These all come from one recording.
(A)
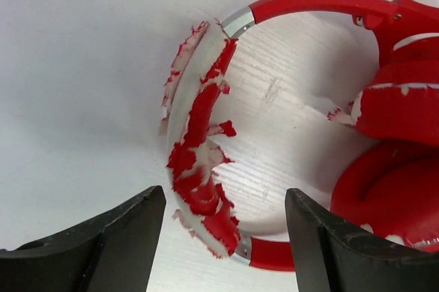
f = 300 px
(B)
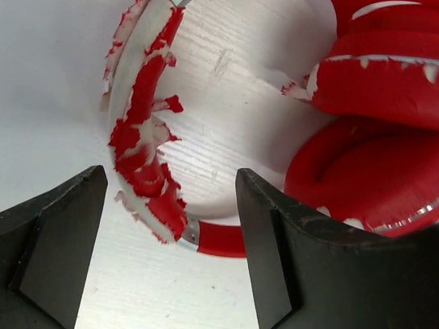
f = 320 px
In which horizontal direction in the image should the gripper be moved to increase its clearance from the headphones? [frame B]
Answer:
left
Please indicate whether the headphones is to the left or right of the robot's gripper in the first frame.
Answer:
right
